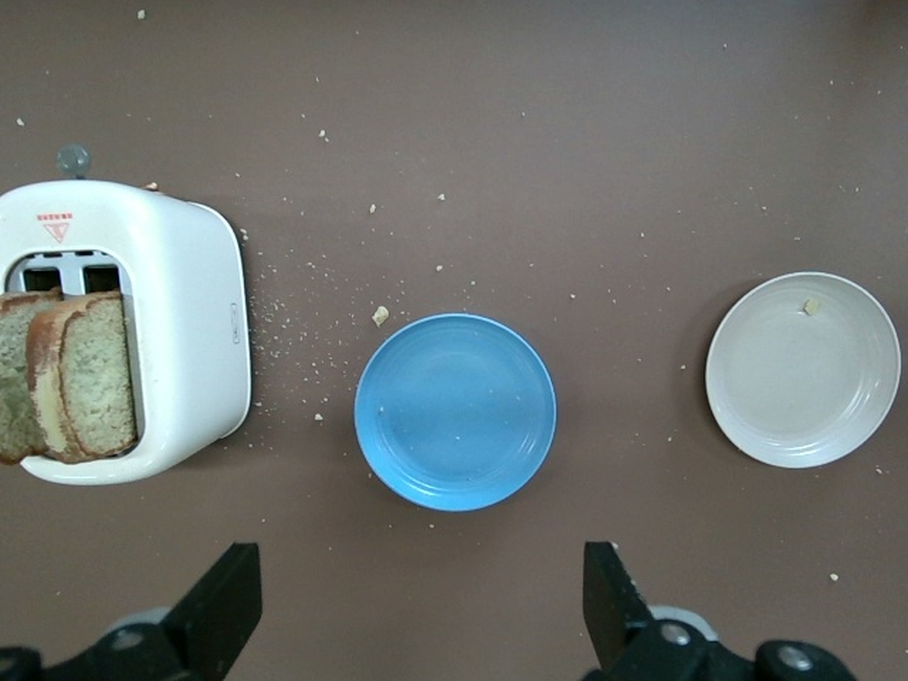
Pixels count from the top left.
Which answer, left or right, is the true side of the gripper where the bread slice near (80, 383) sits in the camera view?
Left
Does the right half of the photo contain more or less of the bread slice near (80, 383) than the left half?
Less
